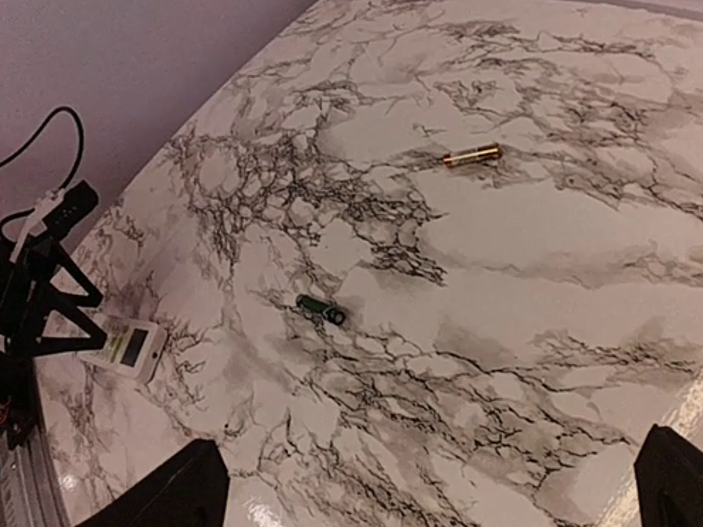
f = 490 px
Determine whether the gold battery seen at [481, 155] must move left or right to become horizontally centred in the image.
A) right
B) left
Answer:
B
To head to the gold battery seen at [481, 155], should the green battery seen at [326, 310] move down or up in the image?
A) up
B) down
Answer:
A
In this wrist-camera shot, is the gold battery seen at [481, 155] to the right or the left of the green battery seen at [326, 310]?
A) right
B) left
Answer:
A
